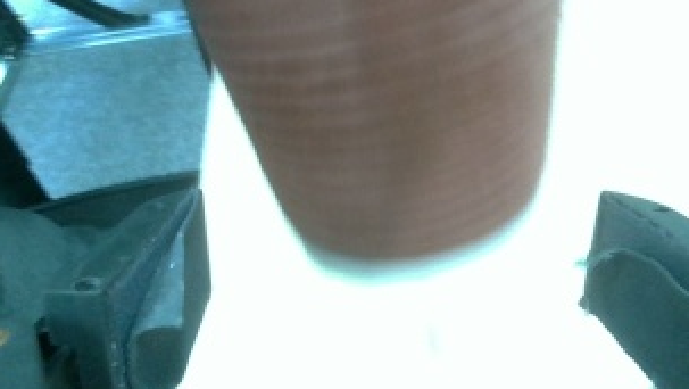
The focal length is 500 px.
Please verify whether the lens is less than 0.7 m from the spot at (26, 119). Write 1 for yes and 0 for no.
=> 0
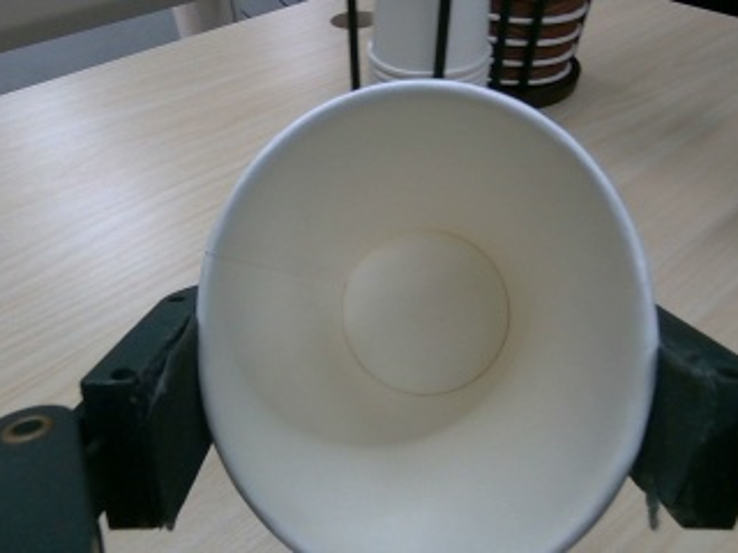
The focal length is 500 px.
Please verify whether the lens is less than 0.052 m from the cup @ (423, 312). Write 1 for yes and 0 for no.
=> 0
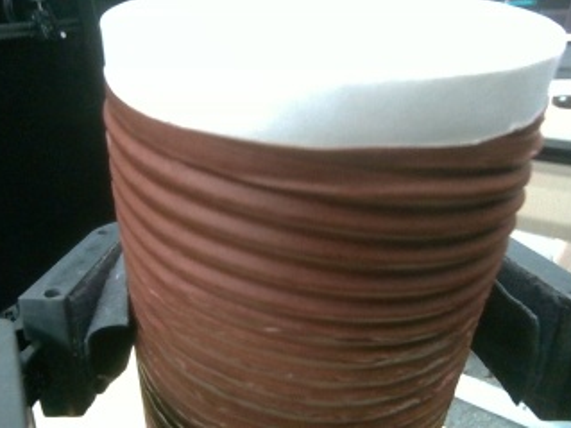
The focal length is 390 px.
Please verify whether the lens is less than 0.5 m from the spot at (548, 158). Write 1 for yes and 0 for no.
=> 0
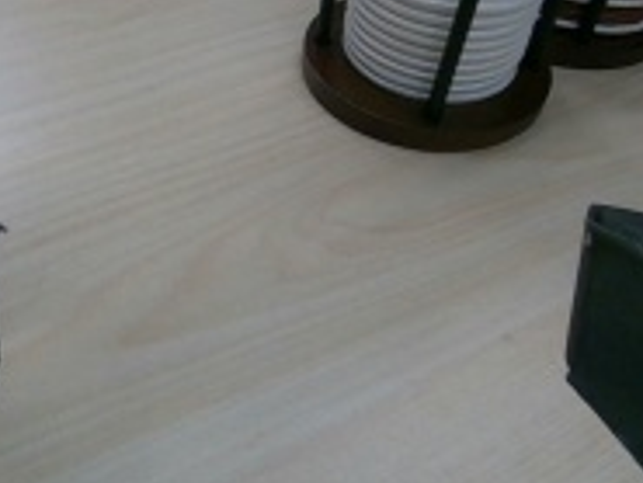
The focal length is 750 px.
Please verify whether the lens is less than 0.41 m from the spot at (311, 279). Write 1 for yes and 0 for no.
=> 1
